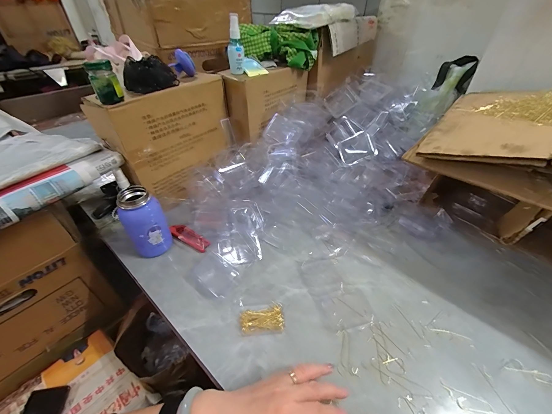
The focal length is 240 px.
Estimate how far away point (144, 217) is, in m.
0.455
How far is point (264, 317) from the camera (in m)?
0.396
